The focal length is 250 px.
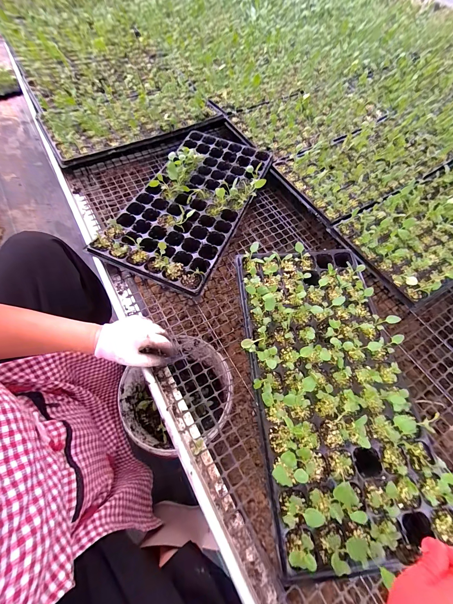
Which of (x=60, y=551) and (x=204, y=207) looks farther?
(x=204, y=207)

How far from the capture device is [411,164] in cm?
72.6

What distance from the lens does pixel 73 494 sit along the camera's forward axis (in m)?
0.372

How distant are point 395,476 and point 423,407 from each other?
156 mm

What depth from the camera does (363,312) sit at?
0.512 m

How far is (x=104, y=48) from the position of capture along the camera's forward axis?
77.9cm

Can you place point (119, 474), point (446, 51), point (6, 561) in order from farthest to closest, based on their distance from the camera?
point (446, 51) → point (119, 474) → point (6, 561)

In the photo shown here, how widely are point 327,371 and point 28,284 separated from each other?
0.608m

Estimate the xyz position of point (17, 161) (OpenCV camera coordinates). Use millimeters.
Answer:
(-933, -626, 1112)

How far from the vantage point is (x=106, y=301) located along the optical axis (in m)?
0.556

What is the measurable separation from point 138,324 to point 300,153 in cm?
67.8

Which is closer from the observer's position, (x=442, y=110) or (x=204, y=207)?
(x=204, y=207)

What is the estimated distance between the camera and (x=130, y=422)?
0.559 meters

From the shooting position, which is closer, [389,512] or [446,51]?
[389,512]

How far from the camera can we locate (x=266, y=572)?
1.124 ft

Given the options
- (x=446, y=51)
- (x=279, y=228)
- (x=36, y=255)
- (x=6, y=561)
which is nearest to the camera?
(x=6, y=561)

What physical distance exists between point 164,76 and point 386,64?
864mm

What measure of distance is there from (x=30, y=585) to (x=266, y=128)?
3.346ft

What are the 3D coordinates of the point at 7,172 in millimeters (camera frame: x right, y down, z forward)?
(-951, -562, 1080)

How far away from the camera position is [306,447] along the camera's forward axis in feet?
1.273

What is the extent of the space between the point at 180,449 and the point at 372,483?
0.961 ft

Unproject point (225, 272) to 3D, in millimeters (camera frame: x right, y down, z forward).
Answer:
(-3, -69, 589)

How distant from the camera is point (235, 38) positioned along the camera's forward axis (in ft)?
3.364
